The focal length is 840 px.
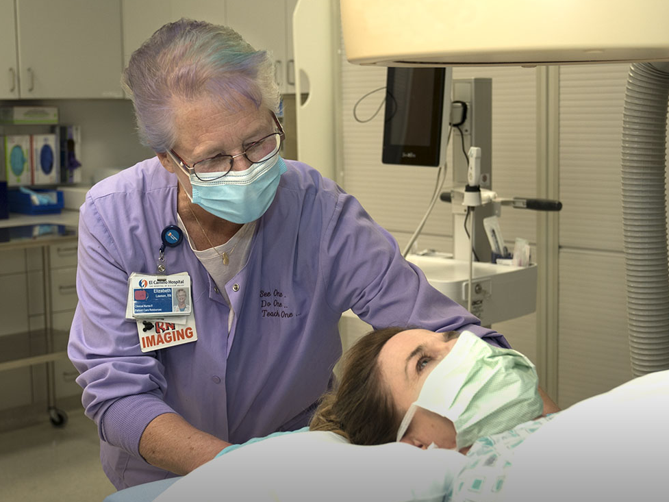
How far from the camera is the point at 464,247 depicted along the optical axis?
8.24 ft

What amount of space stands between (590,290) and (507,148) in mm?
582

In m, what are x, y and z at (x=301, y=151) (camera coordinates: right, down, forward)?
(-0.11, -0.33, 2.83)

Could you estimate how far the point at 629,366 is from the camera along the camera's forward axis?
9.22 feet

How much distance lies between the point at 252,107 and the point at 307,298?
361mm

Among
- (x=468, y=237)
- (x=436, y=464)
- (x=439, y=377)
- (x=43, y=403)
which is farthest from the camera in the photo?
(x=43, y=403)

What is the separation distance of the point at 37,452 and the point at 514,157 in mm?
2307

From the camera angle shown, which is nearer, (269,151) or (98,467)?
(269,151)

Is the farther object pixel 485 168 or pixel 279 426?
pixel 485 168

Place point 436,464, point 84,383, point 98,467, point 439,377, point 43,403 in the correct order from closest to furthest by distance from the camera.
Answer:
point 436,464
point 439,377
point 84,383
point 98,467
point 43,403

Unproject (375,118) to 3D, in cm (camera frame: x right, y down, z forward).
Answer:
(17, -53, 339)

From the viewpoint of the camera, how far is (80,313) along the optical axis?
145cm

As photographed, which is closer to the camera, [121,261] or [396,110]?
[121,261]

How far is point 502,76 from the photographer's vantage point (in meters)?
3.00

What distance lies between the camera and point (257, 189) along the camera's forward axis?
1405 mm

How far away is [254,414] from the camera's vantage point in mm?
1527

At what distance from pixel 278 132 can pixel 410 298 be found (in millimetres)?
362

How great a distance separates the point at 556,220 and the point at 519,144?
305mm

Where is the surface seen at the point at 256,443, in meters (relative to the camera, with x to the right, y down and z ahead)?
(-0.10, 0.24, 1.06)

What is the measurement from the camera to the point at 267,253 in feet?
4.97

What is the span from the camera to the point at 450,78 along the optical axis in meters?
2.38

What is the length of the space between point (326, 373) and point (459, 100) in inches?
47.5

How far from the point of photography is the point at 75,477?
3297mm
